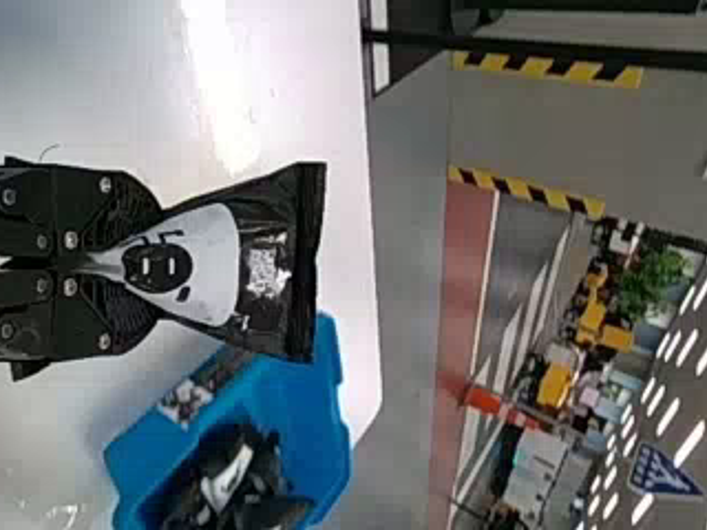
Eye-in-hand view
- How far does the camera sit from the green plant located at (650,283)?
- Roughly 8.88m.
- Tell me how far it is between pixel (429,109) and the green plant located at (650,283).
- About 8.27m, straight-line.
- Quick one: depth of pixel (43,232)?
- I'd say 0.13m.
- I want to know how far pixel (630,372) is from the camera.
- 9.18m or so.
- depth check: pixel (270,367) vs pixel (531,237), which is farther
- Pixel (531,237) is more distant.
